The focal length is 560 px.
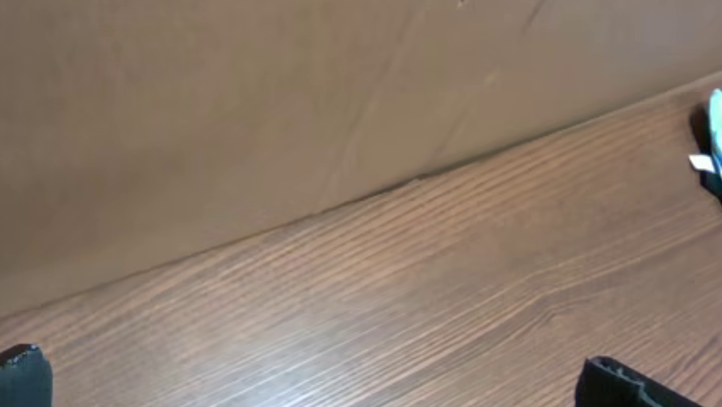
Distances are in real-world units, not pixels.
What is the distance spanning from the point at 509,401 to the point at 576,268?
163 mm

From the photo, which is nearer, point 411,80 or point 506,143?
point 411,80

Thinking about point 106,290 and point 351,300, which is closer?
point 106,290

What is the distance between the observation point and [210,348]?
1.389 ft

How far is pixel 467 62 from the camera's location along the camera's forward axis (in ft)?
1.340

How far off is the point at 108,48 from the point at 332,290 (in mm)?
305

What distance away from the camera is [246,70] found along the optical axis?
279 millimetres

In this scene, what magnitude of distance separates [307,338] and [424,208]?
18.2cm

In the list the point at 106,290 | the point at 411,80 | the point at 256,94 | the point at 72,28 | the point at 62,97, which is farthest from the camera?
the point at 106,290

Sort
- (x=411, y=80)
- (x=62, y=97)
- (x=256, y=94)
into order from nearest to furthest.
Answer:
(x=62, y=97) < (x=256, y=94) < (x=411, y=80)

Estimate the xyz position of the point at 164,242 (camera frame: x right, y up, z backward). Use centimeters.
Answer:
(-14.8, -2.9, -40.5)

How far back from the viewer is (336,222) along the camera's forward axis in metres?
0.517

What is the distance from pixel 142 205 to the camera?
34.1 cm

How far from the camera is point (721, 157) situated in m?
0.691

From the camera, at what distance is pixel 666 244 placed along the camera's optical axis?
24.28 inches

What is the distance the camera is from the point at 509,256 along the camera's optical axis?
1.810 feet

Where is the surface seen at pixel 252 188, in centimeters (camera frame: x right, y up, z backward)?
(-8.0, 1.1, -40.0)

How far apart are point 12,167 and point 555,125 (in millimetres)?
572

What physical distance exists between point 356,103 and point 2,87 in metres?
0.216

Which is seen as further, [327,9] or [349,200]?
[349,200]

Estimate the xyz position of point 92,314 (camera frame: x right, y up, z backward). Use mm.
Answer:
(-206, -85, -410)

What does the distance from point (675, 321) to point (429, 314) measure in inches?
10.02

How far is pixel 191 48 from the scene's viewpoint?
24.6 centimetres
